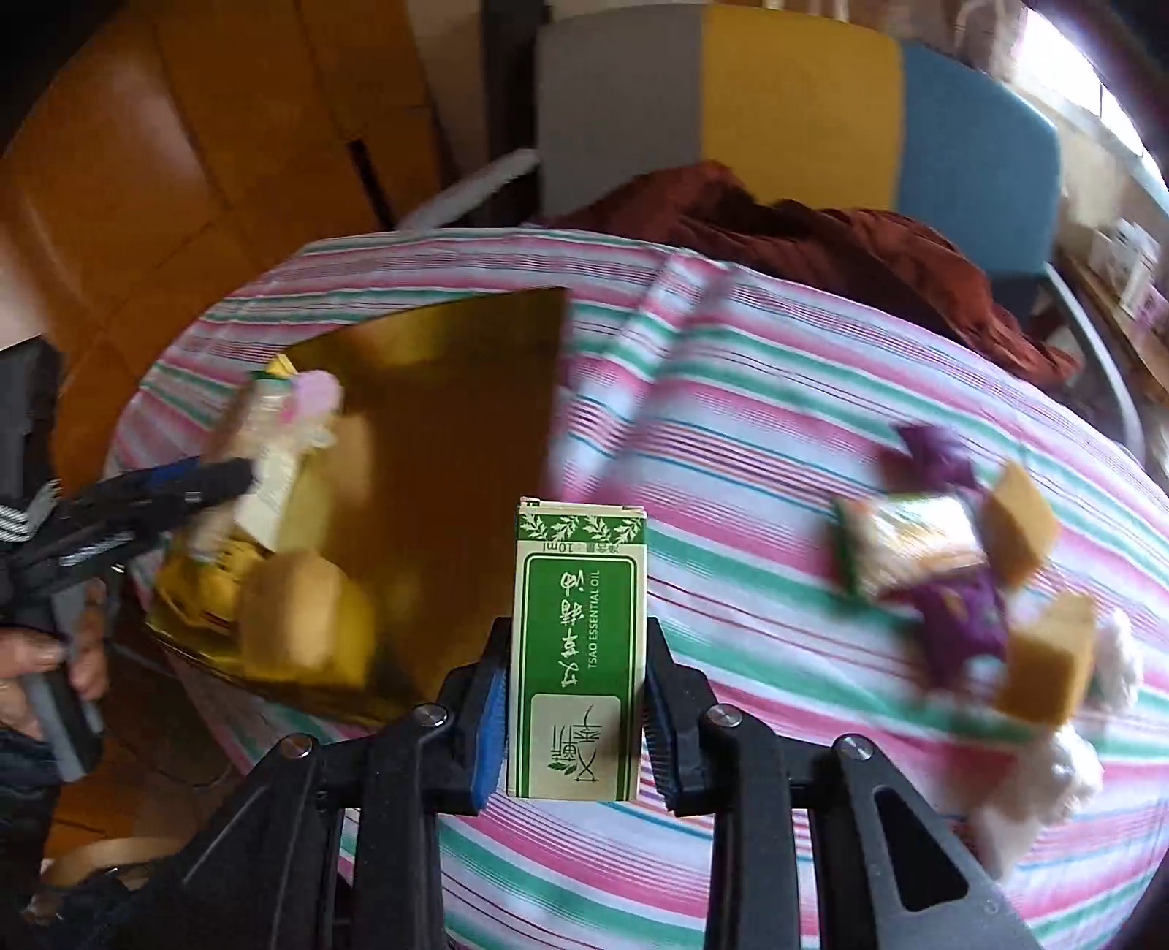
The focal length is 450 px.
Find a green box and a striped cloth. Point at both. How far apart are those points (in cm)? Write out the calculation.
Green box: at (578, 618), depth ≈ 9.9 cm
Striped cloth: at (724, 397), depth ≈ 27.9 cm
Difference in the image plane ≈ 13.9 cm
Depth difference = 27.9 − 9.9 = 18.0 cm
Straight-line distance = √(difference in the image plane² + depth difference²) = √(13.9² + 18.0²) = 22.7 cm
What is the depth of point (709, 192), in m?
0.446
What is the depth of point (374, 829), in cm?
4.8
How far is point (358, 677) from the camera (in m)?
0.216
